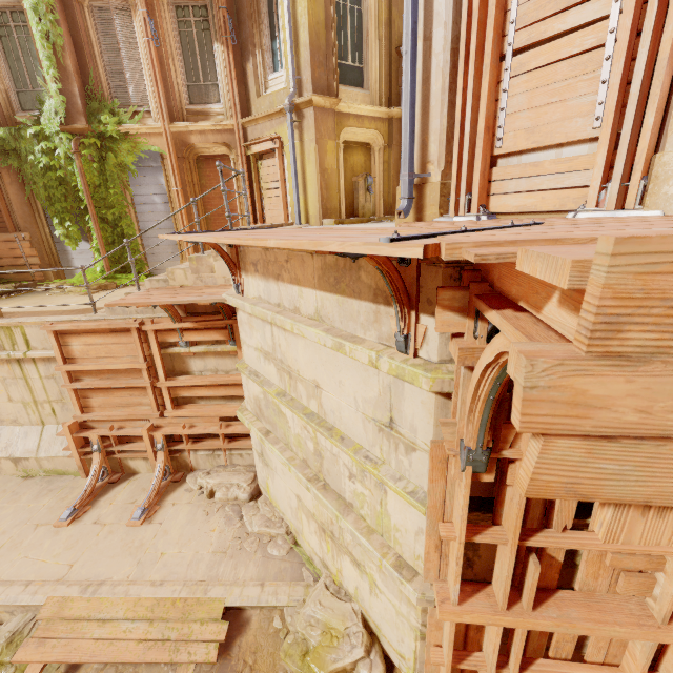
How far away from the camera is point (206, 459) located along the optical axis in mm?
7414

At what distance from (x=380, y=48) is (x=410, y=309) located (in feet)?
35.2

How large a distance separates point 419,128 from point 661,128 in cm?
238

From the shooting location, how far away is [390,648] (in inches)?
159

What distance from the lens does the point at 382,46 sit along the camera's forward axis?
9.62 m

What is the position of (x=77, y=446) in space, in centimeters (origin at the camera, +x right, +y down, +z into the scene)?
(-564, 239, 733)

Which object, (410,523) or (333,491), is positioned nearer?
(410,523)

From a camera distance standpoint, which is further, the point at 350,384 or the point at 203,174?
the point at 203,174

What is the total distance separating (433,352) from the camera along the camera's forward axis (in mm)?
2529

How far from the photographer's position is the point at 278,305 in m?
4.36

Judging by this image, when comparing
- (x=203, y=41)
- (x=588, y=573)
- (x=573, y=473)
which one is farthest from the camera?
(x=203, y=41)

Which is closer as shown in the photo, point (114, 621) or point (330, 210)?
point (114, 621)

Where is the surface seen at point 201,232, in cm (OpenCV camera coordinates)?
(-178, -136, 443)

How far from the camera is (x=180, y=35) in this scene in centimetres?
1013

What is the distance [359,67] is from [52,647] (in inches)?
550

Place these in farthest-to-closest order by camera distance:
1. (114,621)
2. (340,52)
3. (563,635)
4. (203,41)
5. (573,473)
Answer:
(203,41)
(340,52)
(114,621)
(563,635)
(573,473)

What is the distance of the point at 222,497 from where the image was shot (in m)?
6.69

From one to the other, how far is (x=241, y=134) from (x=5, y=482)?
10.9m

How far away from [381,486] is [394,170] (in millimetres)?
9999

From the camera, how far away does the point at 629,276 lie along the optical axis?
615mm

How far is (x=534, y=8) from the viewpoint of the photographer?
3.25m

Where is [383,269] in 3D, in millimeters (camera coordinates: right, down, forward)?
(323, -461, 2322)

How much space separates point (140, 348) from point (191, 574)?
13.6 ft
